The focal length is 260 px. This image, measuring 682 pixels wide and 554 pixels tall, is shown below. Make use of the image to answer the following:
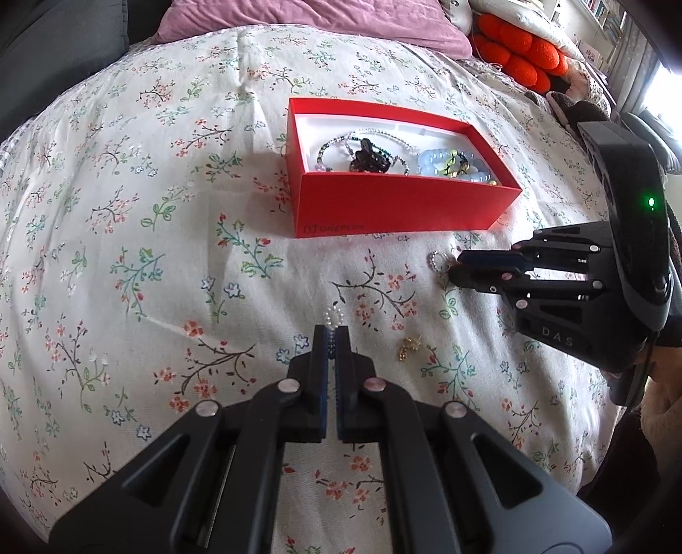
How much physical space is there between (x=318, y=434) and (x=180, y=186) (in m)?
0.191

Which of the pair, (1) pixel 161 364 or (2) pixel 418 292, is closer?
(1) pixel 161 364

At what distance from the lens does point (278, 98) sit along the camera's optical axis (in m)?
0.244

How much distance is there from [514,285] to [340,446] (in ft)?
0.438

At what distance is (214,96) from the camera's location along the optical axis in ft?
0.785

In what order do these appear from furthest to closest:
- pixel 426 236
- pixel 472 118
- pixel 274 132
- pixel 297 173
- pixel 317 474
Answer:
pixel 472 118
pixel 274 132
pixel 426 236
pixel 297 173
pixel 317 474

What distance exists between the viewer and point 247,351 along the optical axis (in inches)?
5.20

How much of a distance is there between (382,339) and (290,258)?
0.250 feet

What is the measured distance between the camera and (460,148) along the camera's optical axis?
0.204 meters

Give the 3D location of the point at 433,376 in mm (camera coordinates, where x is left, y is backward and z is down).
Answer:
(-64, -143, 67)

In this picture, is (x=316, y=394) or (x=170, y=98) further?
(x=170, y=98)

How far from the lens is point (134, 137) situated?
0.193 m

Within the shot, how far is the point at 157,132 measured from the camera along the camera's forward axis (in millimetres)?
197

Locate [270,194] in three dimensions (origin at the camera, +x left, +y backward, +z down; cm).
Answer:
(4.3, -18.3, -5.3)

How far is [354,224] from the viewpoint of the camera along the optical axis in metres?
0.173

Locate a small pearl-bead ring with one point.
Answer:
[333, 318]

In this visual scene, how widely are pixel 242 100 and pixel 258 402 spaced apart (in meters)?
0.290

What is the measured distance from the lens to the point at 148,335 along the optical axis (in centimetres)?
12.3
